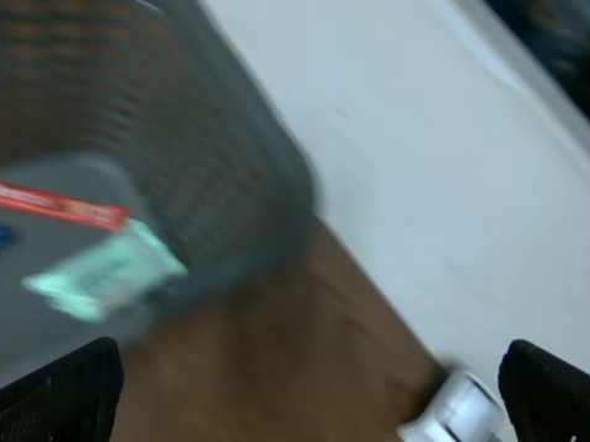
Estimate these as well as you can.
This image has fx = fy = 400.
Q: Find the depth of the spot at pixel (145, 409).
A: It's roughly 43.5 cm from the lens.
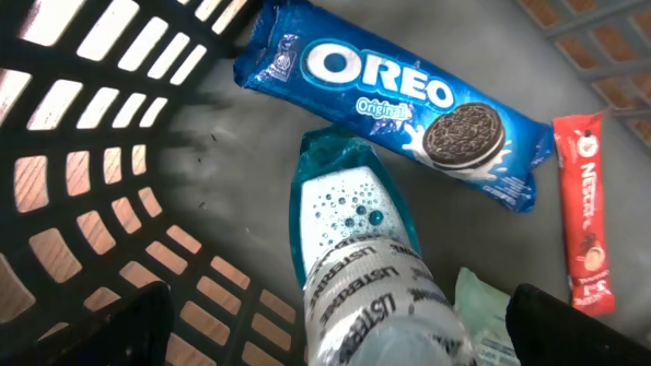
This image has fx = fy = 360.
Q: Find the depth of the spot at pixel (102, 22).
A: It's roughly 11.9 cm from the lens.
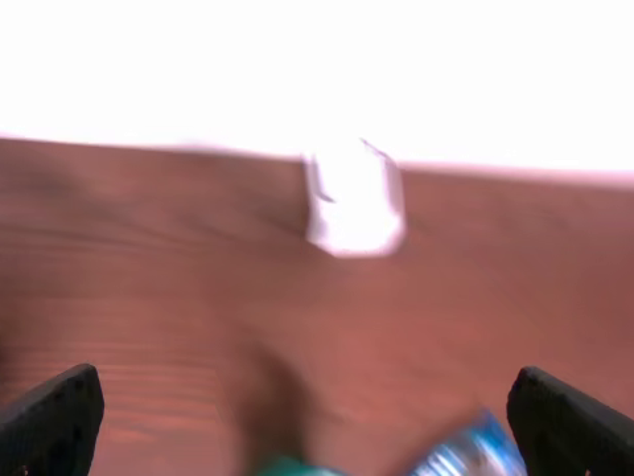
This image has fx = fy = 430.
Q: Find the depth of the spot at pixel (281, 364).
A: It's roughly 46.7 cm from the lens.
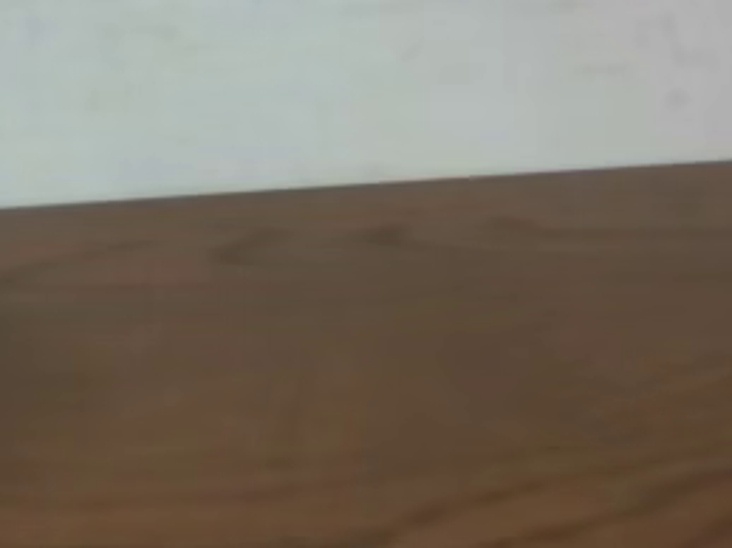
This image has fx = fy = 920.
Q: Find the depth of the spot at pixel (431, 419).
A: It's roughly 40.8 cm from the lens.
